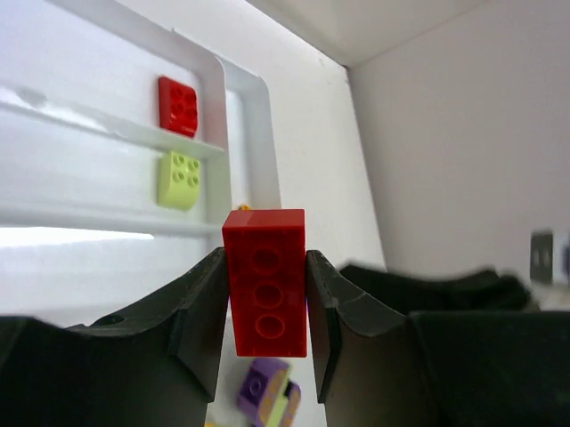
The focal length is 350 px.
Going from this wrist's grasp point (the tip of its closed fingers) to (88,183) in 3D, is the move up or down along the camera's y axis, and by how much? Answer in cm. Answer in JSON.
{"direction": "up", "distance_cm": 4.3}

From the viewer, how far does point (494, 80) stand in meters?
0.61

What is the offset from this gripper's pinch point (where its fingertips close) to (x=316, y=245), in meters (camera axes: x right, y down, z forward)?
(0.049, 0.024, 0.364)

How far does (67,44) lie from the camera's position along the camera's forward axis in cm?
27.7

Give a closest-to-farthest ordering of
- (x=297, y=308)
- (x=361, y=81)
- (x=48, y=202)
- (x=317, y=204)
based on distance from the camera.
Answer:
(x=297, y=308)
(x=48, y=202)
(x=317, y=204)
(x=361, y=81)

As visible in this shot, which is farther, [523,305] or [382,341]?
[523,305]

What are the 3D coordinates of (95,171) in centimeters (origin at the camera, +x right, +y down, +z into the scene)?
(-15.2, -3.8, 27.6)

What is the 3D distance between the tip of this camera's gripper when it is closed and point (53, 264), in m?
0.18

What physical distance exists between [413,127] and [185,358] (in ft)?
2.35

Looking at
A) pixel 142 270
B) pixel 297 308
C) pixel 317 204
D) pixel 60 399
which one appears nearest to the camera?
pixel 60 399

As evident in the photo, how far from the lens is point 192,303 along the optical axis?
87 millimetres

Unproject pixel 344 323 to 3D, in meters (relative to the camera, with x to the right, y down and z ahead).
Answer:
(0.012, 0.022, 0.071)

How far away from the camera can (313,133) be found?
573 millimetres

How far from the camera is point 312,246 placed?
50.4 centimetres

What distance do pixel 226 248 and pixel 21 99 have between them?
0.21m

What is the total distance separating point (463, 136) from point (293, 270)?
2.072 ft

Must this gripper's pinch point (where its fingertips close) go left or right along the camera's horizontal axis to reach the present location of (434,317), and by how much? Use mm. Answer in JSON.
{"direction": "right", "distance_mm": 21}

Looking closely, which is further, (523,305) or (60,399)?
(523,305)

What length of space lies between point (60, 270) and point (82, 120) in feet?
0.38

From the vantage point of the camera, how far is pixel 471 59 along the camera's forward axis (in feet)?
2.09

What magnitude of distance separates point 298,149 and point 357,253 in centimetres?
21.6

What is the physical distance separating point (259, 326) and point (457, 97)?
66.6 centimetres

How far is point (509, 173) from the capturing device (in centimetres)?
60.4

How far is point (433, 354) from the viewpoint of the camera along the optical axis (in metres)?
0.04

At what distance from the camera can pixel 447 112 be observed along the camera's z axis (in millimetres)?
663

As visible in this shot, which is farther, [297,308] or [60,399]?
[297,308]

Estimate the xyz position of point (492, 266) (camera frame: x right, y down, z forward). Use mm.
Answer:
(371, 86, 623)
